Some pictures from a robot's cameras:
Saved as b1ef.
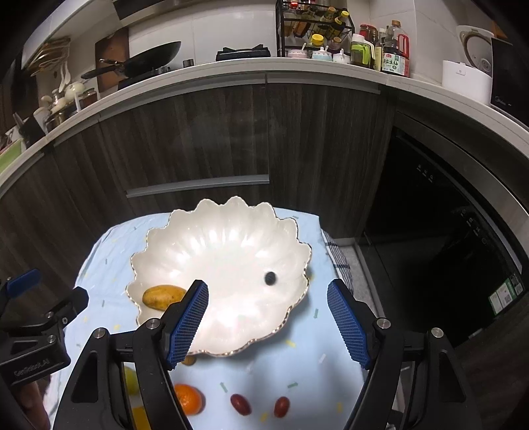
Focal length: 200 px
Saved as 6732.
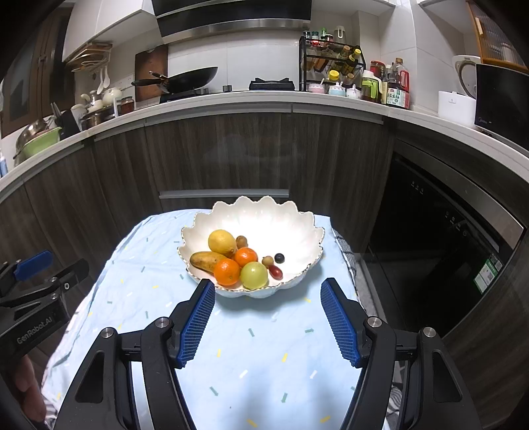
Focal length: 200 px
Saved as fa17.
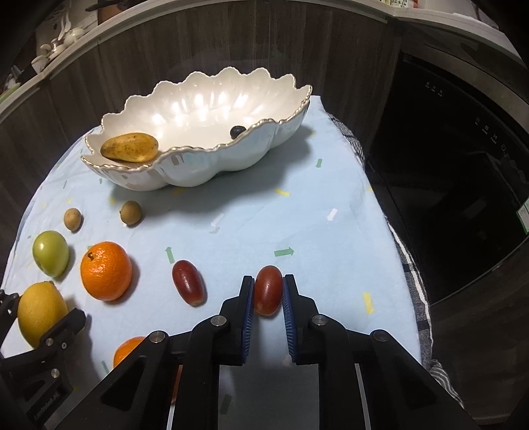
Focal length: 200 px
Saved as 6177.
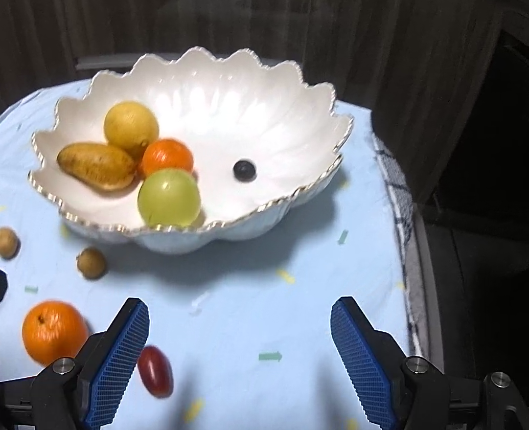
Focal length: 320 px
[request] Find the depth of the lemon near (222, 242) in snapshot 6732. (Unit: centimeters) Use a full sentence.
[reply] The camera is separated from the lemon near (222, 242) in snapshot 6732 by 39.0 centimeters.
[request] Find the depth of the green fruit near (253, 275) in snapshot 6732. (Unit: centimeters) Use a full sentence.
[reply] The z-distance from the camera to the green fruit near (253, 275) in snapshot 6732 is 33.2 centimeters.
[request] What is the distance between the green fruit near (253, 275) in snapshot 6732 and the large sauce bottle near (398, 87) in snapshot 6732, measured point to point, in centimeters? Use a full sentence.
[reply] The straight-line distance between the green fruit near (253, 275) in snapshot 6732 and the large sauce bottle near (398, 87) in snapshot 6732 is 86.6 centimeters.
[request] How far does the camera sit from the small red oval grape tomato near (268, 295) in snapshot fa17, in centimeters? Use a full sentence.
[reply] Along the camera's viewing axis, the small red oval grape tomato near (268, 295) in snapshot fa17 is 10.8 centimeters out.
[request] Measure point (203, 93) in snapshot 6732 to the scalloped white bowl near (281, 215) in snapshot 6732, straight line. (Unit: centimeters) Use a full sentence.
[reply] The distance separating point (203, 93) in snapshot 6732 and the scalloped white bowl near (281, 215) in snapshot 6732 is roughly 61.9 centimeters.
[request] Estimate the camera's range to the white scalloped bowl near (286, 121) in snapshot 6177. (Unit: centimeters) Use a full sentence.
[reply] Looking through the camera, the white scalloped bowl near (286, 121) in snapshot 6177 is about 32.0 centimeters away.
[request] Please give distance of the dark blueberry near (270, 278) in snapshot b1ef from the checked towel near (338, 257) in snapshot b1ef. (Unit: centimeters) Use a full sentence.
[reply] A straight line from the dark blueberry near (270, 278) in snapshot b1ef to the checked towel near (338, 257) in snapshot b1ef would be 13.6 centimeters long.
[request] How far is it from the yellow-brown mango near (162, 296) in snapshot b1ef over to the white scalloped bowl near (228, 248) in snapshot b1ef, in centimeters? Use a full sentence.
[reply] Measured point to point, the yellow-brown mango near (162, 296) in snapshot b1ef and the white scalloped bowl near (228, 248) in snapshot b1ef are 15.6 centimeters apart.
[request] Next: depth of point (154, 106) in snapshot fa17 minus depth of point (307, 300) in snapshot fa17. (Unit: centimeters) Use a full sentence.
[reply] Relative to point (307, 300) in snapshot fa17, point (154, 106) in snapshot fa17 is further back by 16.6 centimeters.
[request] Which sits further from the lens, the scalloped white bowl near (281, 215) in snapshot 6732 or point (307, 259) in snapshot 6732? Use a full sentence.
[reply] Between point (307, 259) in snapshot 6732 and the scalloped white bowl near (281, 215) in snapshot 6732, the object deeper in the scene is the scalloped white bowl near (281, 215) in snapshot 6732.
